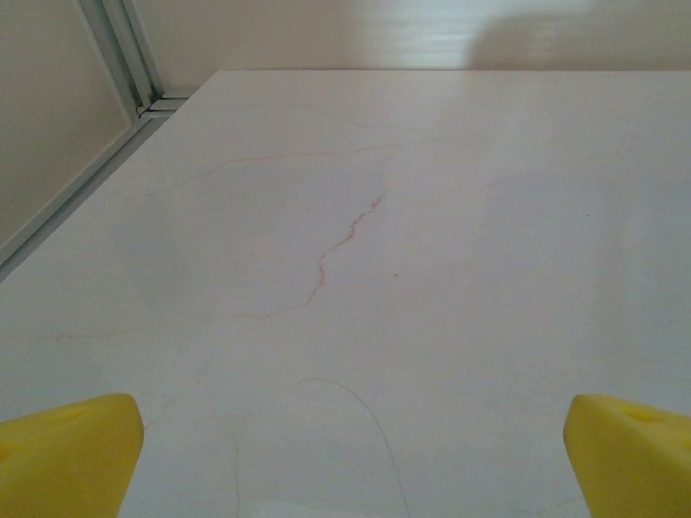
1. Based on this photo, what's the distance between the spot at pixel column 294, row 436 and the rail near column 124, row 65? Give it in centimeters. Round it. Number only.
45
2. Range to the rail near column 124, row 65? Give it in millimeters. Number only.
450
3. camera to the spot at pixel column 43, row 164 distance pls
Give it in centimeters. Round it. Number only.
36
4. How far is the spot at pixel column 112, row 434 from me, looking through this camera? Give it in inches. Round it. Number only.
3
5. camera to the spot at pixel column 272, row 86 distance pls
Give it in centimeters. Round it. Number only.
42
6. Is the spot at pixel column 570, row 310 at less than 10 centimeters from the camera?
no
